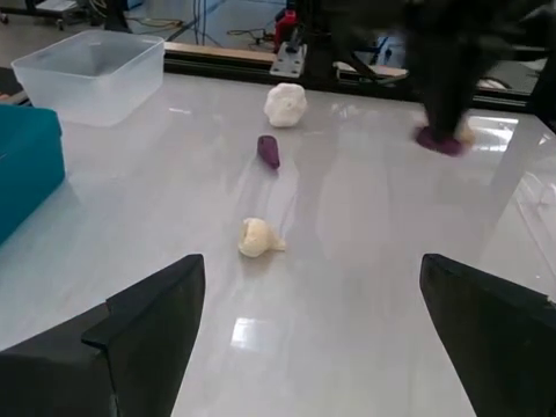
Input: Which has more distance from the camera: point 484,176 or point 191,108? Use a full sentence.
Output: Looking at point 191,108 and point 484,176, the one further back is point 191,108.
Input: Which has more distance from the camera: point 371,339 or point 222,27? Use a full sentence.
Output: Looking at point 222,27 and point 371,339, the one further back is point 222,27.
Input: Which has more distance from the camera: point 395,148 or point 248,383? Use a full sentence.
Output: Looking at point 248,383 and point 395,148, the one further back is point 395,148.
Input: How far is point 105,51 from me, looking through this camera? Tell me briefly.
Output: The scene depth at point 105,51 is 59.7 centimetres.
